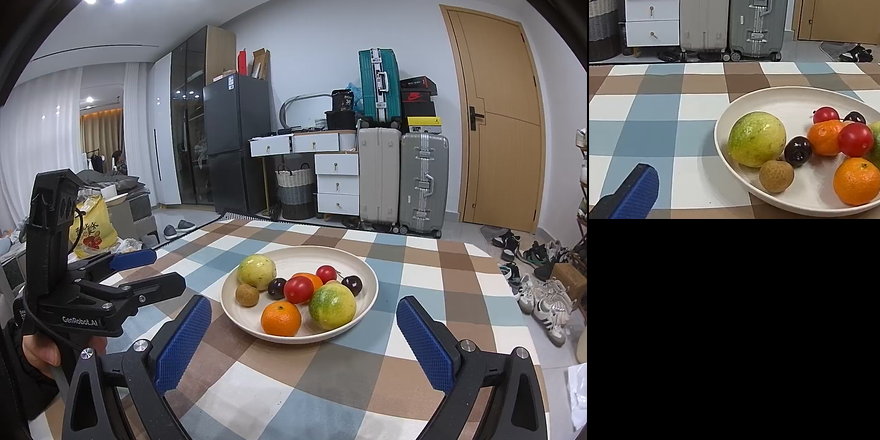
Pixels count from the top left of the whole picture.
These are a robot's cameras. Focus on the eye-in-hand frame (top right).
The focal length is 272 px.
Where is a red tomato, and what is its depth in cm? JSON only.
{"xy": [856, 139], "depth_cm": 25.7}
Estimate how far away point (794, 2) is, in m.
2.427
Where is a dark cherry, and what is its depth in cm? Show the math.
Pixel: (798, 150)
Endpoints: (788, 142), (807, 161)
Span in the image = √((807 - 788)² + (161 - 142)²) = 27 px
Physical span ≈ 2.9 cm
Distance from the camera = focal length · physical span / span in the image = 272 · 2.9 / 27 = 29.2 cm
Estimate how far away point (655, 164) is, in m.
0.271
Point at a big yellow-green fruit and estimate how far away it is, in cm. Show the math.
Pixel: (757, 139)
Endpoints: (748, 166), (766, 112)
Span in the image = √((766 - 748)² + (166 - 112)²) = 57 px
Physical span ≈ 5.7 cm
Distance from the camera = focal length · physical span / span in the image = 272 · 5.7 / 57 = 27.2 cm
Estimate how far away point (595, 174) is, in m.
0.237
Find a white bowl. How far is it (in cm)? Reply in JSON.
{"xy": [778, 102], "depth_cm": 38.8}
